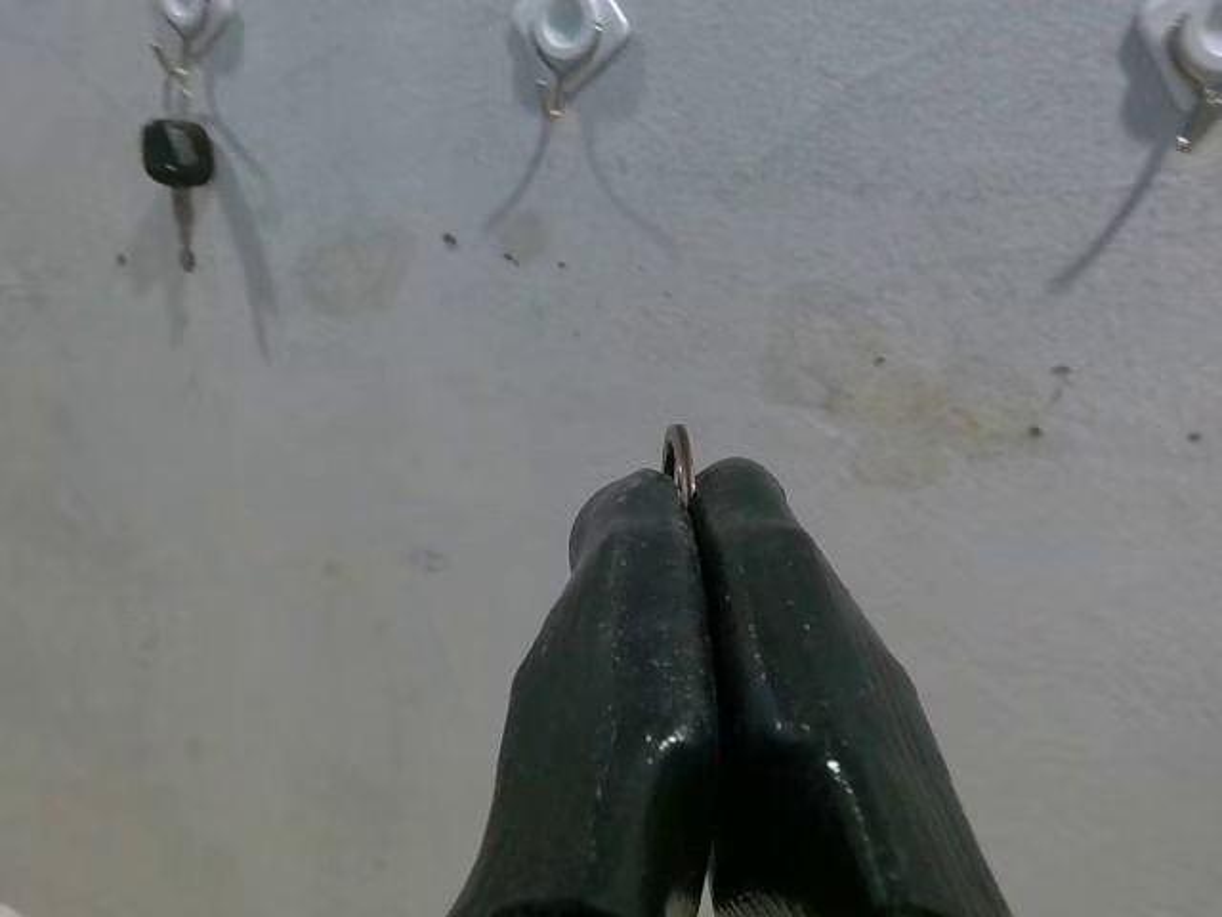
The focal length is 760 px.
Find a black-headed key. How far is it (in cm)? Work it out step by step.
Location: (180, 161)
Opposite edges: (179, 121), (179, 262)
Size in the image = 262 - 121 = 141 px
Real size ≈ 8.7 cm
Depth = focal length * real size / size in the image = 760 * 8.7 / 141 = 46.9 cm
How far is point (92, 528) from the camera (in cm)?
57.8
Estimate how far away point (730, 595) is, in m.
0.07
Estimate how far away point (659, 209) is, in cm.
36.3
